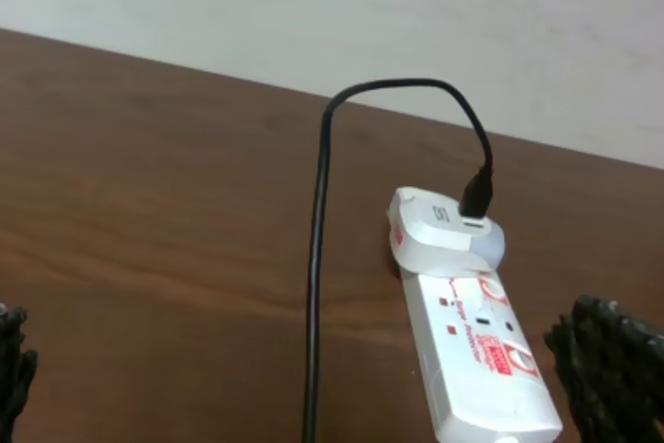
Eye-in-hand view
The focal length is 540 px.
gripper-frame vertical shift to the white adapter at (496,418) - 157 mm down
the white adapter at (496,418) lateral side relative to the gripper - Right
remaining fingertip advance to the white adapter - 116 mm
